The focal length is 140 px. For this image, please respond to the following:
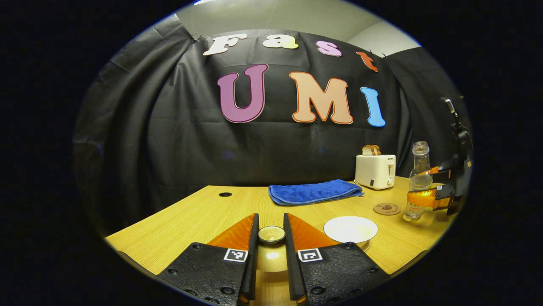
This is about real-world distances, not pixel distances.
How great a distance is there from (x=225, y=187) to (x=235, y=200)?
18.4cm

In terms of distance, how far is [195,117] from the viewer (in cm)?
56.4

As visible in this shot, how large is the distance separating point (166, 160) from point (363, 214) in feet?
2.60

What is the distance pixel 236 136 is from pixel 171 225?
501 mm

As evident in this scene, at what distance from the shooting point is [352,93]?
1.955 feet

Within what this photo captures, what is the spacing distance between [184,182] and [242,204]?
0.37m

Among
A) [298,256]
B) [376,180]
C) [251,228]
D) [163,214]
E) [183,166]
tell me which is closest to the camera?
[298,256]

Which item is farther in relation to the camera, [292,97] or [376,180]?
[292,97]

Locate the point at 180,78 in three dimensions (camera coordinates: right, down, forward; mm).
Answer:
(-467, -447, 477)

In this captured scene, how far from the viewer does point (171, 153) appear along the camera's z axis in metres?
0.52

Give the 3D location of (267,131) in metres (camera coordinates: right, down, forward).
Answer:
(-0.015, -0.125, 0.614)

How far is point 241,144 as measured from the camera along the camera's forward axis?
24.42 inches

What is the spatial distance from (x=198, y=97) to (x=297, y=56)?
2.041 ft

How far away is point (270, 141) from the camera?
2.026ft

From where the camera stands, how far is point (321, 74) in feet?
1.98

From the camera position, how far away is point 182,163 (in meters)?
0.56

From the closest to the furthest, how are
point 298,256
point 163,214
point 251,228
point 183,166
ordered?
1. point 298,256
2. point 251,228
3. point 163,214
4. point 183,166

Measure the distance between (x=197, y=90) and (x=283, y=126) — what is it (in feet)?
1.60

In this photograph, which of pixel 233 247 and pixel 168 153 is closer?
pixel 233 247

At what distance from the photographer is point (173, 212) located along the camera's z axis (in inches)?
10.65

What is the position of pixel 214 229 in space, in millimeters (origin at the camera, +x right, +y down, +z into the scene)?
(-123, 181, 234)

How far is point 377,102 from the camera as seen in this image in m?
0.58
